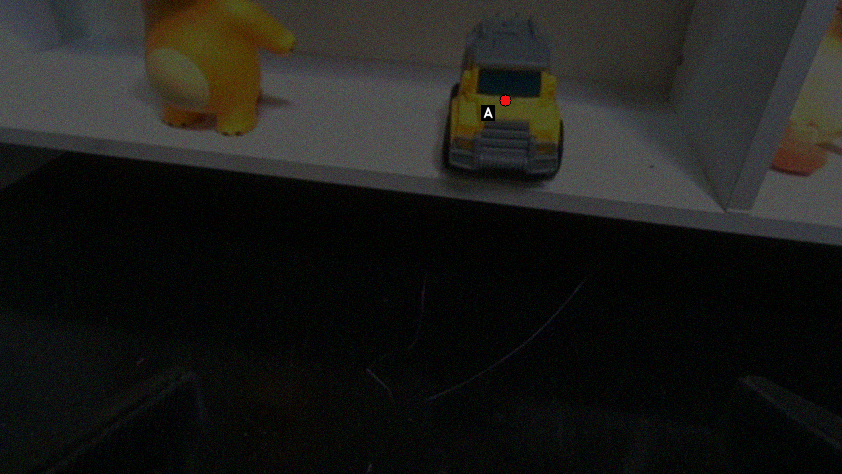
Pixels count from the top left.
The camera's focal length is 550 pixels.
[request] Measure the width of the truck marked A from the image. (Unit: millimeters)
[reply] 54 millimetres.
